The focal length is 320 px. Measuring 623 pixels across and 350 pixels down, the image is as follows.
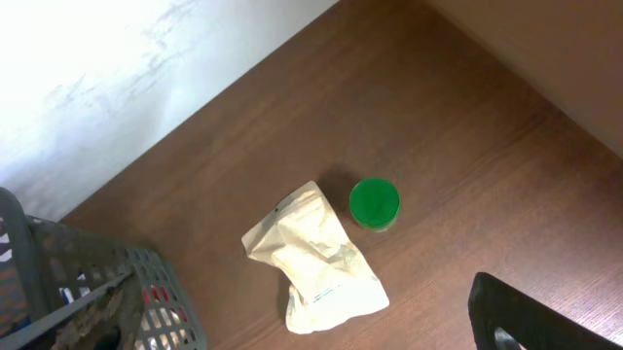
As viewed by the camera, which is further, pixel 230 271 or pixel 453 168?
pixel 230 271

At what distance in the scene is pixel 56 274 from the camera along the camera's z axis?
306mm

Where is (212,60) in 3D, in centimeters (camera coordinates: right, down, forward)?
(-16.9, -20.0, 55.5)

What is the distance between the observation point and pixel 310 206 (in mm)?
494

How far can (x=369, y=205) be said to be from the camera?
41.5cm

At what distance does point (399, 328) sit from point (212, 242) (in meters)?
0.33

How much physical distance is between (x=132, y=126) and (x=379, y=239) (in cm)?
46.8

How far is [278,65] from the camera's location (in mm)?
612

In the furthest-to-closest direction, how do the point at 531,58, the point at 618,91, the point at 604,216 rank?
1. the point at 531,58
2. the point at 604,216
3. the point at 618,91

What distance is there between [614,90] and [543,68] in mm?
94

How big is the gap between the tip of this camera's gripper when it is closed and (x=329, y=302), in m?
0.37

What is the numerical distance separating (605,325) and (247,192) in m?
0.53

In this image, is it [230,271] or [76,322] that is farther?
[230,271]

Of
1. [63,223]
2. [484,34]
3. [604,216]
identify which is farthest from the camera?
[63,223]

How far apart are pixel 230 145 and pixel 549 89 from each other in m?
0.53

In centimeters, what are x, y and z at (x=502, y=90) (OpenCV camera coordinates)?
(31.0, -13.3, 50.0)

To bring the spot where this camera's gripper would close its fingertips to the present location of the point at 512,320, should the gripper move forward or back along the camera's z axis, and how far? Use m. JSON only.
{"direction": "back", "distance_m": 0.021}

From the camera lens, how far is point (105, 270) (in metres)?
0.38

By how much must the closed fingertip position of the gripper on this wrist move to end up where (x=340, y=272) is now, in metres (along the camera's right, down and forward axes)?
(0.045, 0.104, 0.349)

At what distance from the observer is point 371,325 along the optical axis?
451mm

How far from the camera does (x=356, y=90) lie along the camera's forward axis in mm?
559

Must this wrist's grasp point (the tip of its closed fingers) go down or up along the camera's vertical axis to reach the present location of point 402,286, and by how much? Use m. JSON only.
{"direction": "down", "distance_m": 0.128}

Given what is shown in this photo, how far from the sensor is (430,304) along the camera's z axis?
441mm

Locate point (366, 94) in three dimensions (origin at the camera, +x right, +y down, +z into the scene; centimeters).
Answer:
(10.1, -13.9, 55.2)

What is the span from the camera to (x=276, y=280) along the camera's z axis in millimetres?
499

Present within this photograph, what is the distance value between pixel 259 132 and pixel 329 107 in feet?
0.44

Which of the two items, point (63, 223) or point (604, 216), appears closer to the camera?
point (604, 216)
